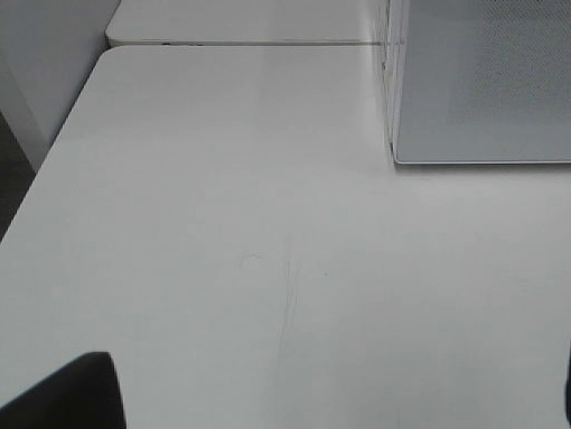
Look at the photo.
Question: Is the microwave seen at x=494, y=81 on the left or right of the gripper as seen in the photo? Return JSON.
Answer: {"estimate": "right"}

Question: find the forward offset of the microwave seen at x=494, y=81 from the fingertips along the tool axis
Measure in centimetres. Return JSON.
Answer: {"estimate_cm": 37.6}

